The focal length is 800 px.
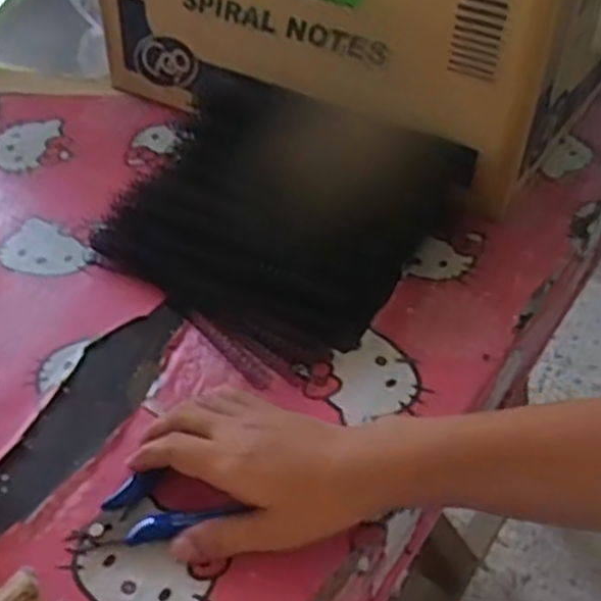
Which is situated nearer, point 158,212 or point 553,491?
point 553,491

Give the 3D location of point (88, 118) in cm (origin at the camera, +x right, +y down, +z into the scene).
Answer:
(-20.4, -17.5, 76.3)

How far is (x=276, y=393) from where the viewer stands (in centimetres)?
52.0

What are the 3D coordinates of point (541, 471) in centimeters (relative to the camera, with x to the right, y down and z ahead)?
(12.3, 8.8, 41.7)

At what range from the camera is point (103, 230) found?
0.61 m

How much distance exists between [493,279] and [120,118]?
397 millimetres

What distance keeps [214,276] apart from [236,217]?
6.2 cm

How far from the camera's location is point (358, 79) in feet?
2.12

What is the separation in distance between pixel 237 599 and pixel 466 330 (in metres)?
0.24

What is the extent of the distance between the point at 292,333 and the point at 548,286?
19.1 cm

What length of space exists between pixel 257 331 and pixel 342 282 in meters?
0.07

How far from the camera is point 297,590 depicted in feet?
1.40

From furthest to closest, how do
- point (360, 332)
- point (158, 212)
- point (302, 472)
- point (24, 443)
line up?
1. point (158, 212)
2. point (360, 332)
3. point (24, 443)
4. point (302, 472)

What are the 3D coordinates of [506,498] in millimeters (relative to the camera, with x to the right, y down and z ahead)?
(107, 103, 423)

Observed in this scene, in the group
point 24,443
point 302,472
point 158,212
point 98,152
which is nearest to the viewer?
point 302,472

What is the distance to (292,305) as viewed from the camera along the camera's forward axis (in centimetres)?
54.5

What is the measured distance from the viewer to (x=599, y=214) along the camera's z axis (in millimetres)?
656

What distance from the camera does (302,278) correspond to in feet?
1.83

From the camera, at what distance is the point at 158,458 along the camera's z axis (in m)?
0.44

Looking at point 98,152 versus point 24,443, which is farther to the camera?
point 98,152

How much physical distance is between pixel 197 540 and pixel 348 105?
39.6cm

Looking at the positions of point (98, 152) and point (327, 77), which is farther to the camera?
point (98, 152)

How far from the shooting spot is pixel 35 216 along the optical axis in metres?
0.65
